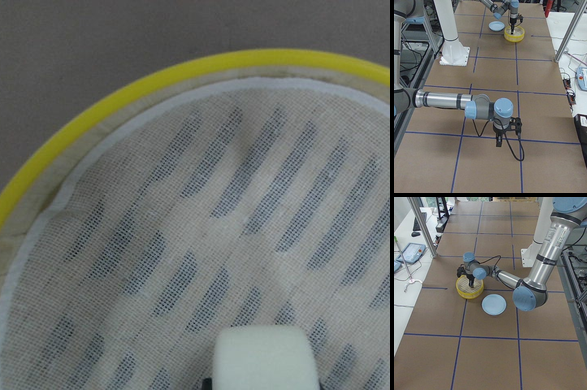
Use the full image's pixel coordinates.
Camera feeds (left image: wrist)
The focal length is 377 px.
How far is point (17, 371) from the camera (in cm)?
15.0
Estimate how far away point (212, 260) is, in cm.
17.1
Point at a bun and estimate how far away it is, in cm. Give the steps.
Position in the image: (263, 358)
Edge pixels: (214, 357), (314, 357)
Span in the image = 314 - 214 = 100 px
Real span ~ 3.4 cm
Distance = focal length * real span / span in the image = 377 * 3.4 / 100 = 12.8 cm
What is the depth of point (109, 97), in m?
0.151
